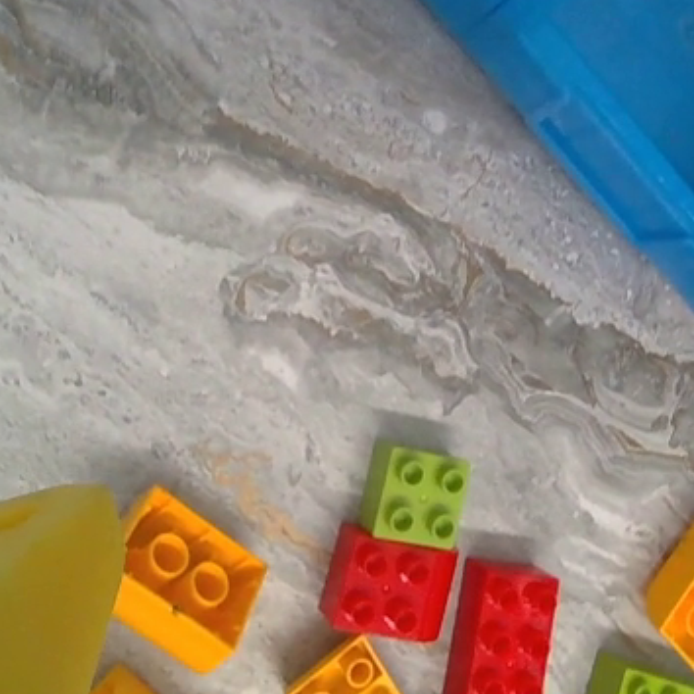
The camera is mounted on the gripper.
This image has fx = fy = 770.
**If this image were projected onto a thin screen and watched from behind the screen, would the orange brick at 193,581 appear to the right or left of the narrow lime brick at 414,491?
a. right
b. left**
a. right

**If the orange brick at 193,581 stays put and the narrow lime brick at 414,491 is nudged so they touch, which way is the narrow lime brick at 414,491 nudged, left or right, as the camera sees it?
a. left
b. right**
a. left

